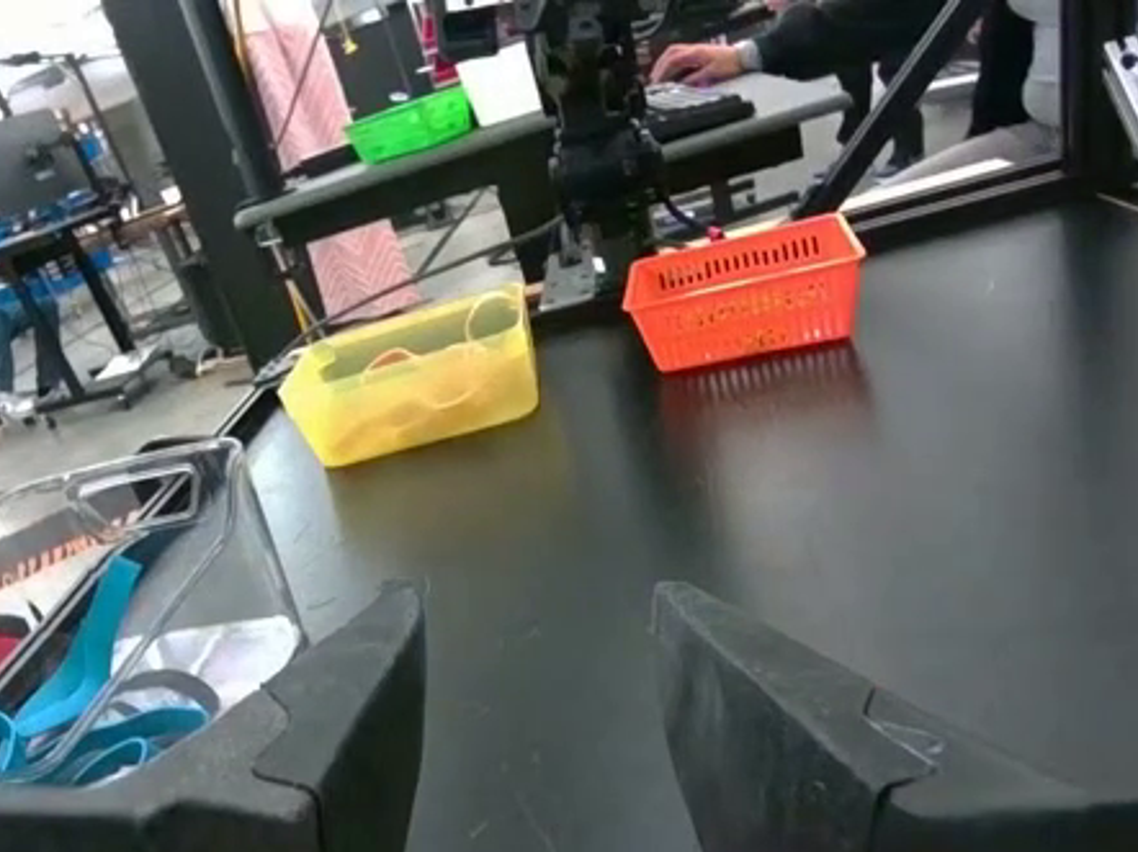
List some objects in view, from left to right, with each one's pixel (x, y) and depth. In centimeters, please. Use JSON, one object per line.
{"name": "yellow plastic bin", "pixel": [423, 377], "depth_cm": 58.9}
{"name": "green plastic basket", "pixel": [441, 117], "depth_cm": 106.3}
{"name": "black standing desk", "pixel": [511, 158], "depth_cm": 105.7}
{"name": "orange plastic basket", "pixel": [783, 287], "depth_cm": 53.3}

